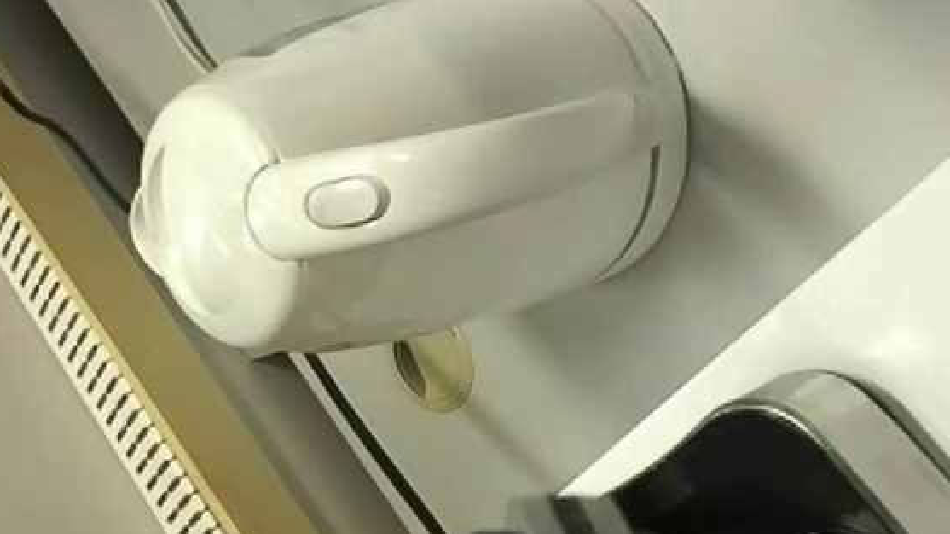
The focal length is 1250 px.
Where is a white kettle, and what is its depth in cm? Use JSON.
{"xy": [408, 173], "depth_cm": 44.8}
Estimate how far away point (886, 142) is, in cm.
55.4
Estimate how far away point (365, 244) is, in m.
0.465
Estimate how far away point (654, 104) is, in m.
0.584
